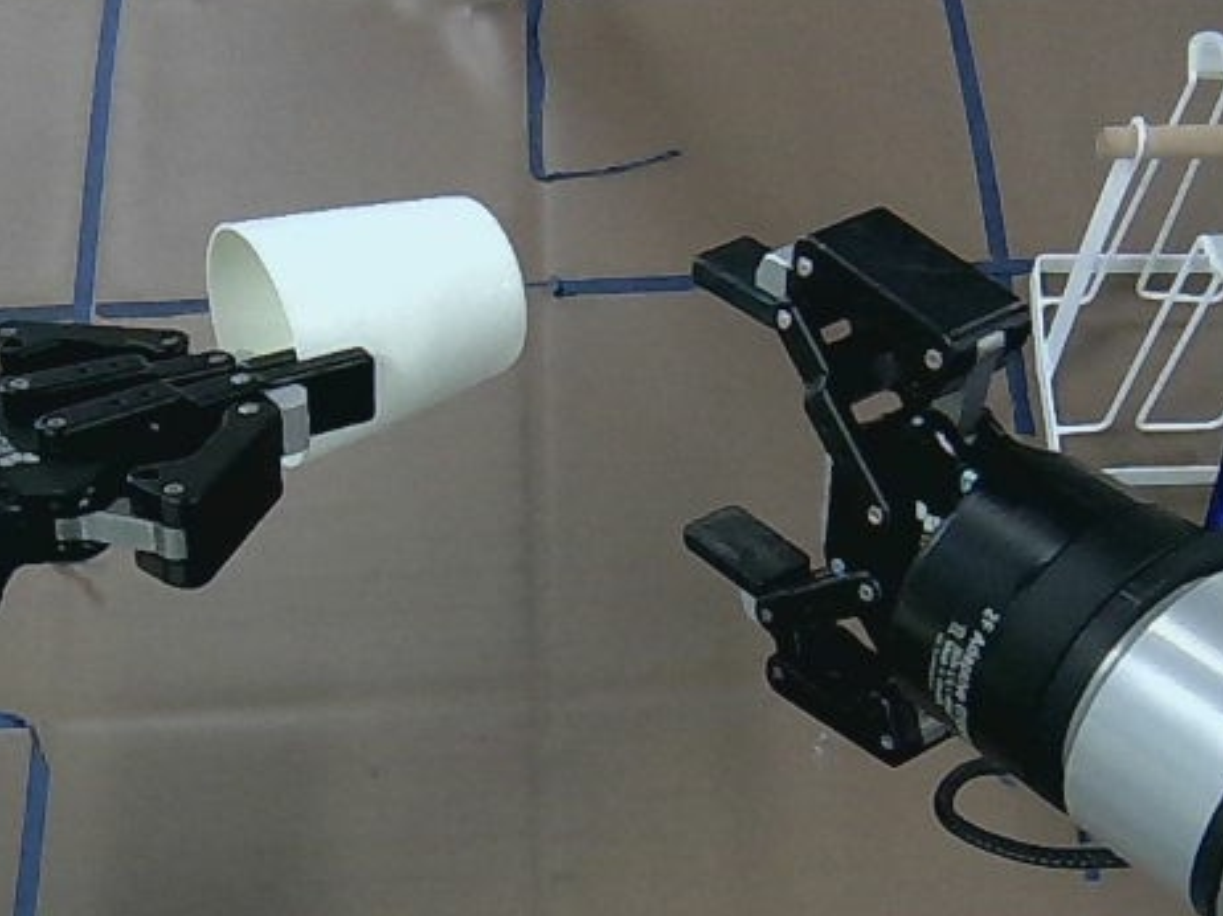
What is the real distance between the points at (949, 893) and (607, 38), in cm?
53.3
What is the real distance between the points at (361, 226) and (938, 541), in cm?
22.9
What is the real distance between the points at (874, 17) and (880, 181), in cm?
11.5
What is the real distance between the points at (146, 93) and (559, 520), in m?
0.364
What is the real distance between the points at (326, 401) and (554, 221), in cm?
50.1
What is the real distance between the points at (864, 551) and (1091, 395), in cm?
48.6
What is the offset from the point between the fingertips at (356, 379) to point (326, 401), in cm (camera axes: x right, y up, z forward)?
-0.7, -1.0, -2.0
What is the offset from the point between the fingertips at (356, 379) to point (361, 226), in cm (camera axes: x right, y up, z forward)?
0.0, 5.3, 2.3
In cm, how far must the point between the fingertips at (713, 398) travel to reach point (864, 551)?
8.2
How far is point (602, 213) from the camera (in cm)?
100.1
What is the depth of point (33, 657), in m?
0.909
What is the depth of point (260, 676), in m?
0.898
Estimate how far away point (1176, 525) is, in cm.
43.7
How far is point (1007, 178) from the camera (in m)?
0.995
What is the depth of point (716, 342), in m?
0.956
